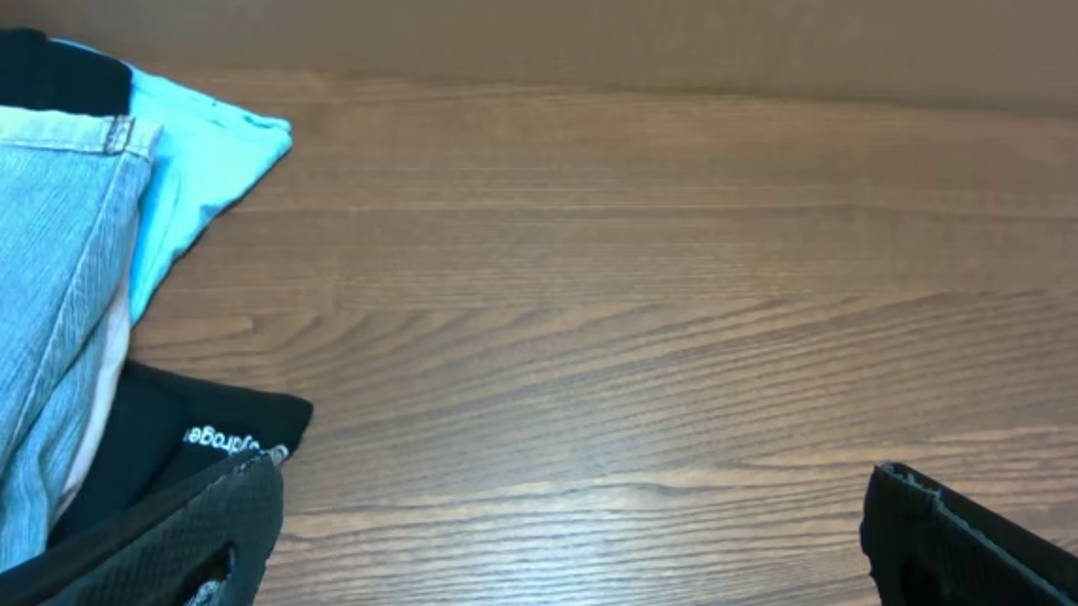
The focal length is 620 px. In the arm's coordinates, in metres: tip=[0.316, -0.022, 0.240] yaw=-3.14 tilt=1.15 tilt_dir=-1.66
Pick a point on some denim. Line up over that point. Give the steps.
Denim: pixel (59, 165)
Going straight down, the gripper lands: below the image
Error right in the image ≈ -0.271 m
Error up in the image ≈ 0.238 m
Image right, in the arm's axes = (cos(yaw), sin(yaw)) = (cos(-3.14), sin(-3.14)) = (-1.000, -0.002)
Image up, in the arm's axes = (-sin(yaw), cos(yaw)) = (0.002, -1.000)
Move = error right × image right + error up × image up = -0.271 × (-1.000, -0.002) + 0.238 × (0.002, -1.000) = (0.271, -0.237) m
Goal = tip + move = (0.316, -0.022) + (0.271, -0.237) = (0.587, -0.259) m
Distance to move = √(0.271² + (-0.237)²) = 0.360 m
Lined up already (within 0.02 m)? 0.360 ≥ 0.02, so no
